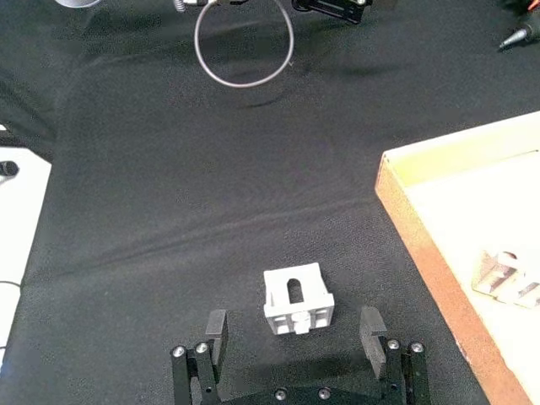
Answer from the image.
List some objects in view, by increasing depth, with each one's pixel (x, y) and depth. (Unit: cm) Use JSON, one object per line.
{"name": "white plastic bracket", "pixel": [315, 310], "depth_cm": 16.9}
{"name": "white plastic bracket", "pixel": [511, 276], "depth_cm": 17.3}
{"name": "wooden tray", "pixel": [450, 199], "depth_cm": 23.7}

